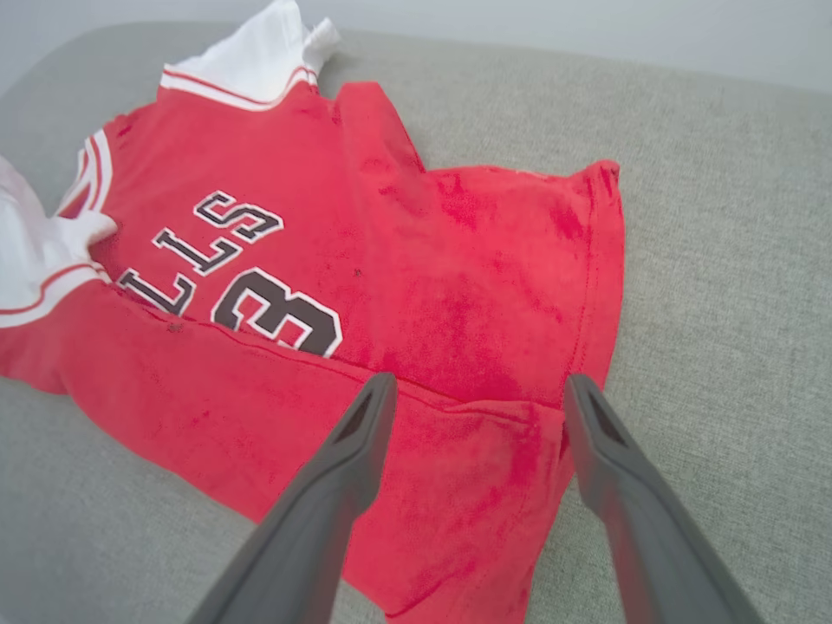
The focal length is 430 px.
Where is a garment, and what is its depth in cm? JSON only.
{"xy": [261, 265], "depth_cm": 25.1}
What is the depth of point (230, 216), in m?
0.272
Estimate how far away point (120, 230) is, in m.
0.285
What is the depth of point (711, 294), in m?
0.214
